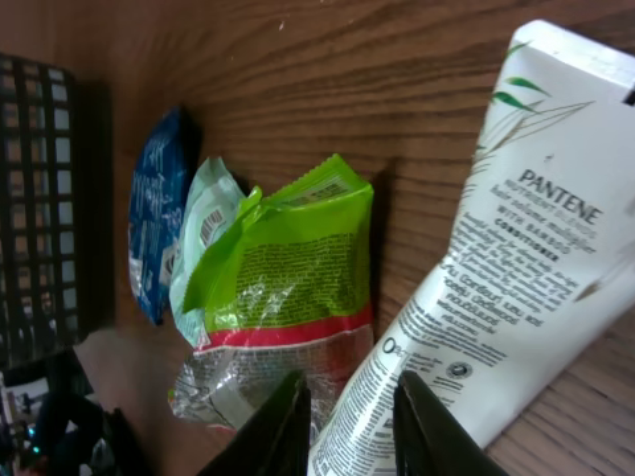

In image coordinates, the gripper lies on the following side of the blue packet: right.
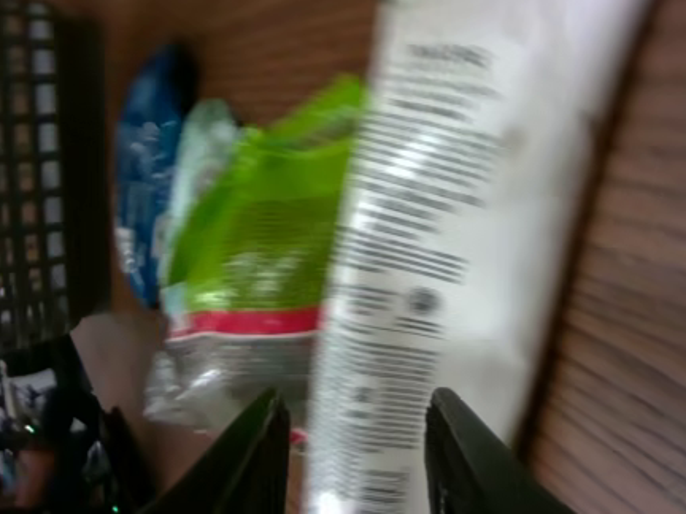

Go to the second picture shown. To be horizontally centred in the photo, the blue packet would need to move right.
